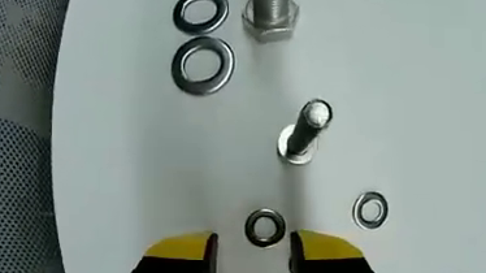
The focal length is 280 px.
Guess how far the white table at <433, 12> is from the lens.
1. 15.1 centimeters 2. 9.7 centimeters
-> 1
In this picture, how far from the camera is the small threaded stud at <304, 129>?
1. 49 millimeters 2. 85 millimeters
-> 2
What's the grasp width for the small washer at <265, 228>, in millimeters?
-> 20 millimeters
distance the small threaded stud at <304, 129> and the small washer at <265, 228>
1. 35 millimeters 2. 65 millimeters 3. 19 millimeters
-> 2
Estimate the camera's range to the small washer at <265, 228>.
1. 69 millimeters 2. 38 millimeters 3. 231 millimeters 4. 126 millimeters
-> 4
